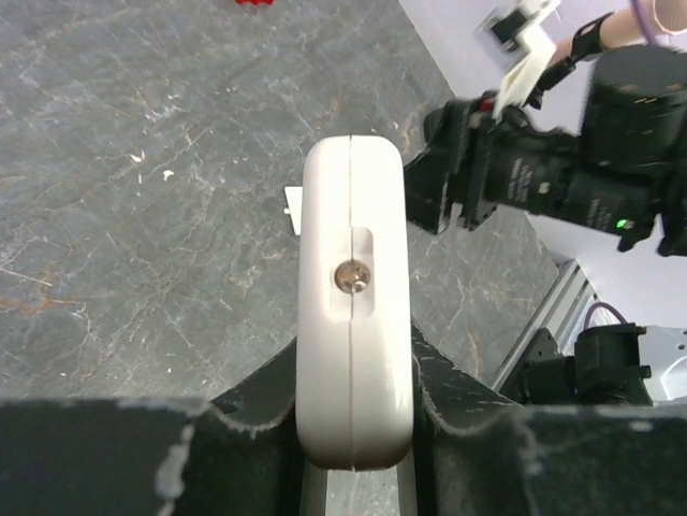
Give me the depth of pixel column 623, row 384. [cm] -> 43.7
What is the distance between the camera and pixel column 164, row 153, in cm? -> 38.4
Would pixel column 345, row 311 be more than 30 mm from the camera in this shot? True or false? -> true
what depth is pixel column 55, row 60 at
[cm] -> 35.6
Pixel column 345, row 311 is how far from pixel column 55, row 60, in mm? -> 390
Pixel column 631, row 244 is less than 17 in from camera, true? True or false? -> true
